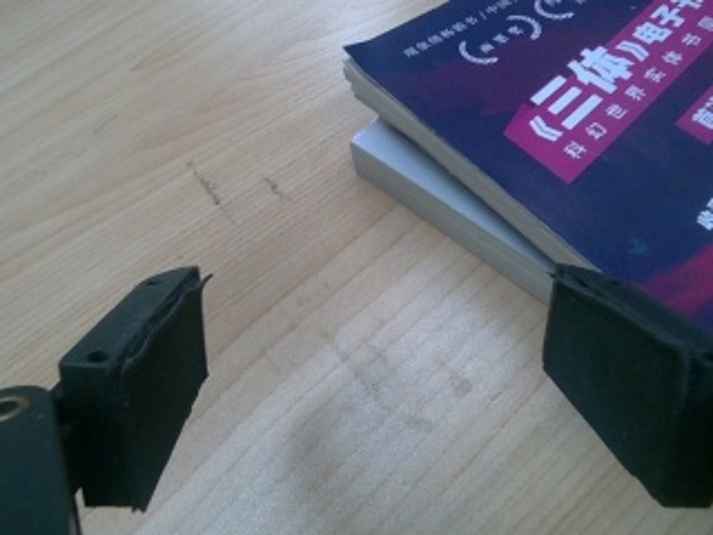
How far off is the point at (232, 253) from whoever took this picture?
About 0.175 m.
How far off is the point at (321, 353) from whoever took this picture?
About 0.152 m.
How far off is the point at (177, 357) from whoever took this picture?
About 0.081 m.
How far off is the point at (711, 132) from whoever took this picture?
About 0.135 m.
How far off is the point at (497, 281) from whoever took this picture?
About 0.157 m.
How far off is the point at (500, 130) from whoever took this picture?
About 0.140 m.
